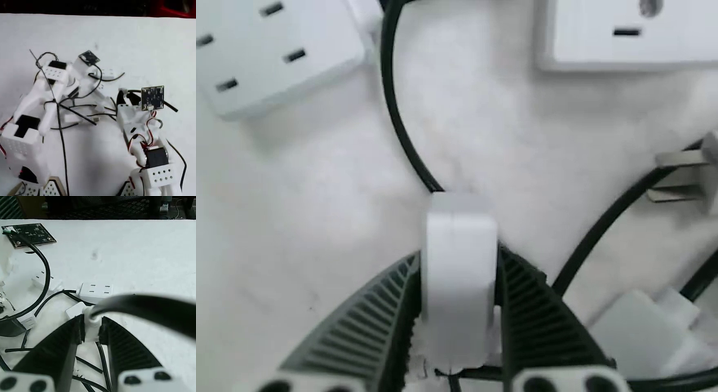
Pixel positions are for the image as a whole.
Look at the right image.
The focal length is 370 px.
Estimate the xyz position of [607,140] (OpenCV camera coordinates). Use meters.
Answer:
(0.046, -0.014, 0.107)

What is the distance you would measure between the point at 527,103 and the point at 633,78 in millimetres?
29

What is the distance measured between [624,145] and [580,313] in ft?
0.200

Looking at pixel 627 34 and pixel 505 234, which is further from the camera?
pixel 505 234

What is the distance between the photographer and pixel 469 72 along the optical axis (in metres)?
0.100

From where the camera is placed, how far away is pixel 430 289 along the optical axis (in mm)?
107

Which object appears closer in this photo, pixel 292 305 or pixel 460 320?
pixel 460 320

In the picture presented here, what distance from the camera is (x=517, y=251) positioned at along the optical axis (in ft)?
0.399

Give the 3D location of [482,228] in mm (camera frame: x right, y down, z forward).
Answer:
(9, 10, 102)

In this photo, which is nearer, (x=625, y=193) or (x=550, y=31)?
(x=550, y=31)

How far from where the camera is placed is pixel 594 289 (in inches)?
5.00

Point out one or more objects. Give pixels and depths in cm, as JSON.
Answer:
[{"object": "worktop", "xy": [319, 205], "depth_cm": 11.6}, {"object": "white outlet block", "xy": [270, 42], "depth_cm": 9.6}]

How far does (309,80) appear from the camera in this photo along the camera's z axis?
100mm

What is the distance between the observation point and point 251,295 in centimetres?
13.1

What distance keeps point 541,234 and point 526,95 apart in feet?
0.146

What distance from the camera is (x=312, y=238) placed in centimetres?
12.1

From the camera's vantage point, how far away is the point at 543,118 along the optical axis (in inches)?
4.11

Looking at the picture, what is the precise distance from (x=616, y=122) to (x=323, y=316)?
11.7 cm
